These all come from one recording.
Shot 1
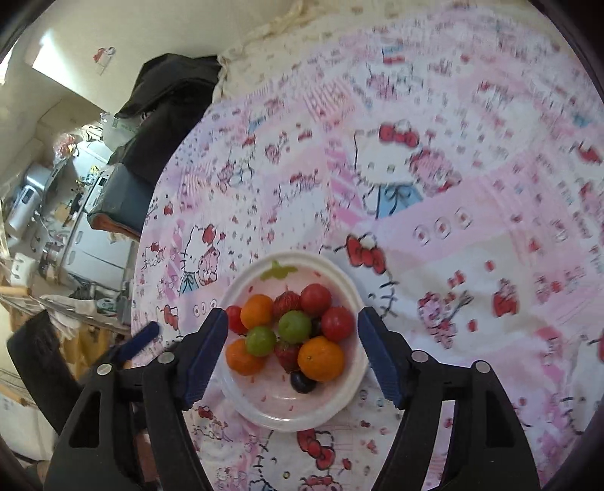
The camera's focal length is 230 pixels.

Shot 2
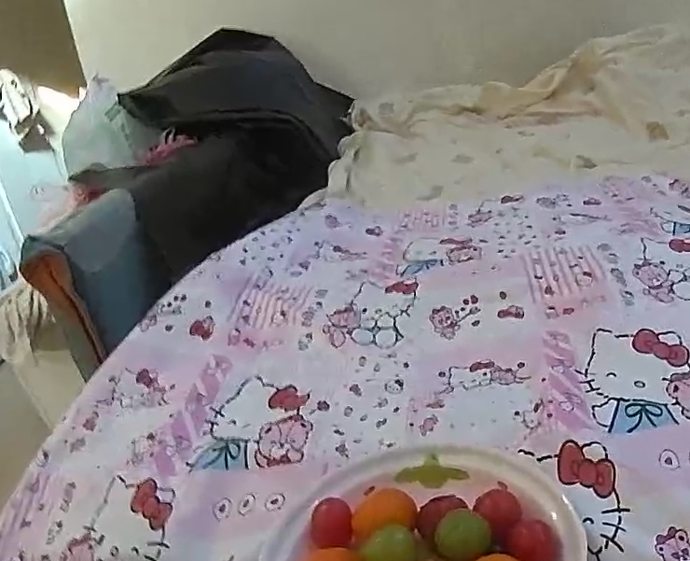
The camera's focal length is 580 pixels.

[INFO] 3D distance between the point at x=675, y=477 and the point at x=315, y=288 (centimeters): 47.5
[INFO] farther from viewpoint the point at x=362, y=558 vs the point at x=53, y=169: point at x=53, y=169
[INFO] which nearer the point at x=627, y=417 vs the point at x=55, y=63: point at x=627, y=417
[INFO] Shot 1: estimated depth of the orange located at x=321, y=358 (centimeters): 18.7
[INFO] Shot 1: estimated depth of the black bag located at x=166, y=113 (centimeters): 71.1
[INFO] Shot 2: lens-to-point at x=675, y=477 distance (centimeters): 30.1
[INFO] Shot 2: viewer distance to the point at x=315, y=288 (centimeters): 69.5
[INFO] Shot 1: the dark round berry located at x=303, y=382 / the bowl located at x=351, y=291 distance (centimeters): 10.1
